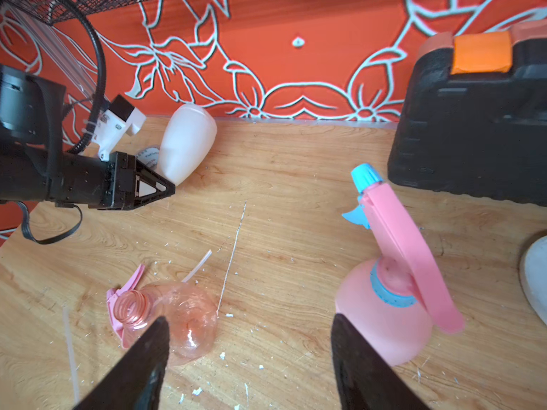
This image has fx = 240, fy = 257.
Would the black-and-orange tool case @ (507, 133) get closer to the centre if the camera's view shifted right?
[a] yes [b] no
[a]
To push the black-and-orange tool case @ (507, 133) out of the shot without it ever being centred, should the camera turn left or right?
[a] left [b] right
[a]
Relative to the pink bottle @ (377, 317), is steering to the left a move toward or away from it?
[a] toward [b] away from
[b]
